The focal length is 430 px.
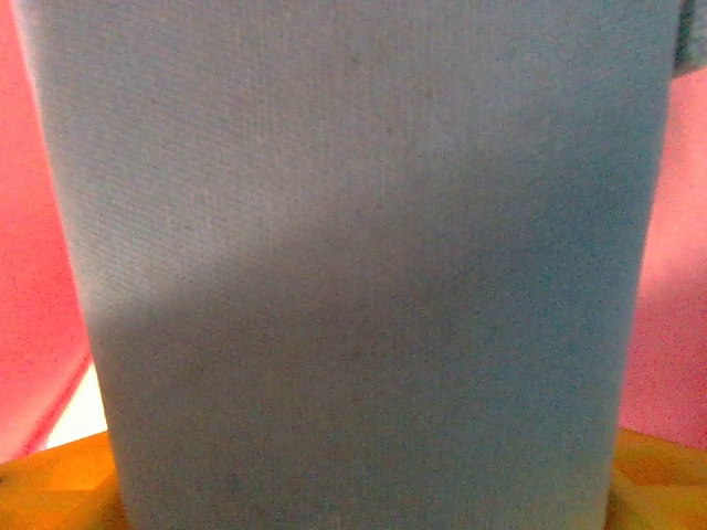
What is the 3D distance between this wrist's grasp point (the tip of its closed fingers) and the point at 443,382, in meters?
0.04

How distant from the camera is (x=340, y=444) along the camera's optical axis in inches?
2.42

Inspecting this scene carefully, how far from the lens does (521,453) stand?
6.1 centimetres

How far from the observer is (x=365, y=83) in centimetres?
5.2

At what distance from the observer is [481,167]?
5.5cm

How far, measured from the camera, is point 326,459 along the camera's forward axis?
0.06 meters

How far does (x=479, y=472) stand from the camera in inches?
2.45

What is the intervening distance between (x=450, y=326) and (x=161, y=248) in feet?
0.13

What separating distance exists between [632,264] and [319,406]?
4.7cm

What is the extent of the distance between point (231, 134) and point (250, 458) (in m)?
0.04

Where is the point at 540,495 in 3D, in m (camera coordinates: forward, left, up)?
(0.064, -0.028, -0.034)

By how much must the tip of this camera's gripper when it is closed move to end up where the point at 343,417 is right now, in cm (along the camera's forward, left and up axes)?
(-3.2, 0.3, 1.4)

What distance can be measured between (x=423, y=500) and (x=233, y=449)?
0.093ft

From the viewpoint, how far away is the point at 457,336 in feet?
0.19

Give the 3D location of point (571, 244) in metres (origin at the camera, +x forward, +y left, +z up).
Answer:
(0.056, -0.028, 0.003)

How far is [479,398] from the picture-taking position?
0.197 feet

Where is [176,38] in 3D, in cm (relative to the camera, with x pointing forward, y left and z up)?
(5.1, 2.1, 2.7)

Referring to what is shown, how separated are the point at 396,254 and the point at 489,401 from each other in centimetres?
2.5

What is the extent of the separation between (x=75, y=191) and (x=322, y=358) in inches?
1.49

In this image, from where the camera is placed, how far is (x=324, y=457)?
0.06m

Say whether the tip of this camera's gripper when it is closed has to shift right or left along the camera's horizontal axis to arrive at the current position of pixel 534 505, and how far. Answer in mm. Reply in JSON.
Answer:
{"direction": "right", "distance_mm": 25}
